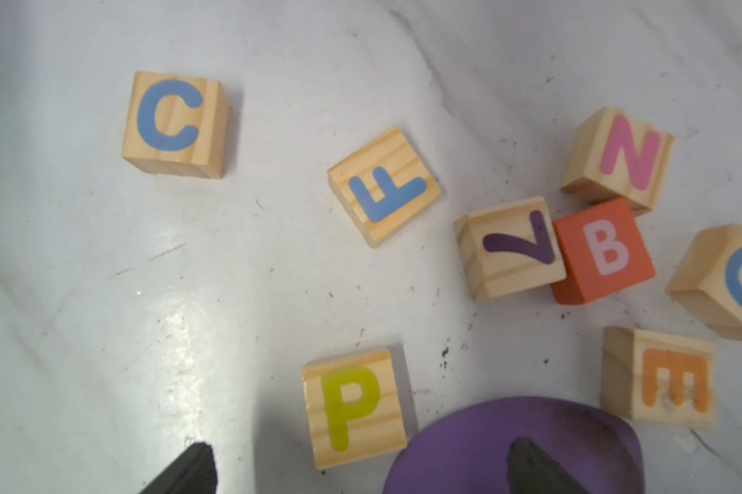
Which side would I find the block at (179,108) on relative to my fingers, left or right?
left
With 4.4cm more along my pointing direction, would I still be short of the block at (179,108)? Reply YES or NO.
YES
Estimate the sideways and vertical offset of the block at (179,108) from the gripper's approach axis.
left 6.2cm and up 8.0cm
